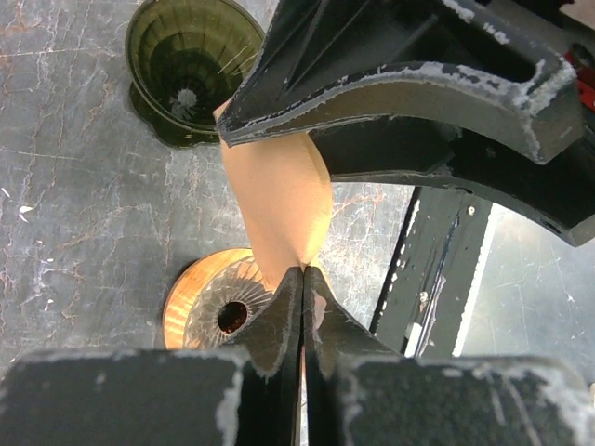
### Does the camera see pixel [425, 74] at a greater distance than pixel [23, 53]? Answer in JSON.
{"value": false}

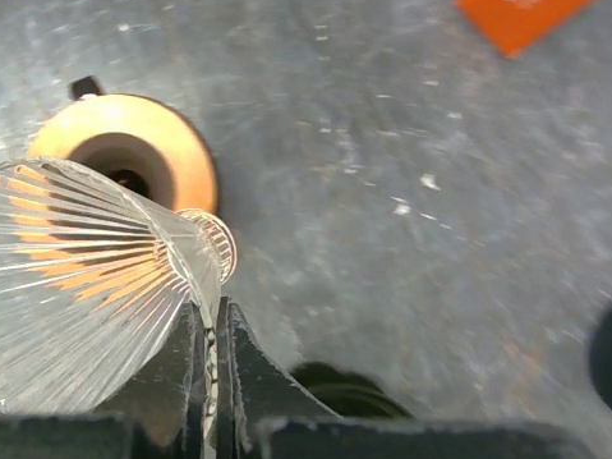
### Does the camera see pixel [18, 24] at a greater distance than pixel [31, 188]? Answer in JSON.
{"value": true}

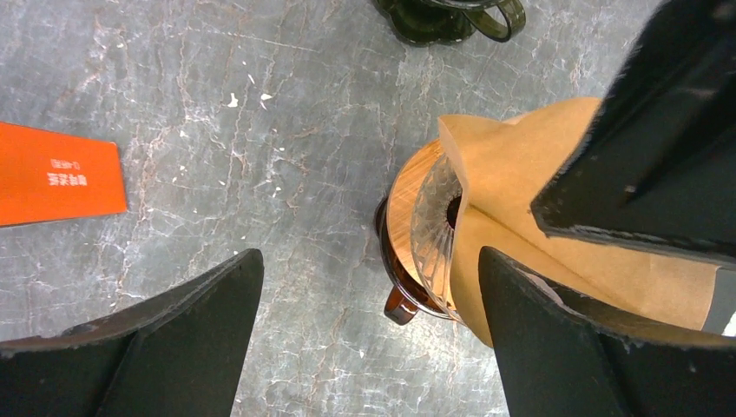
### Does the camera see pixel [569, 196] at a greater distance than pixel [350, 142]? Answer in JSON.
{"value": false}

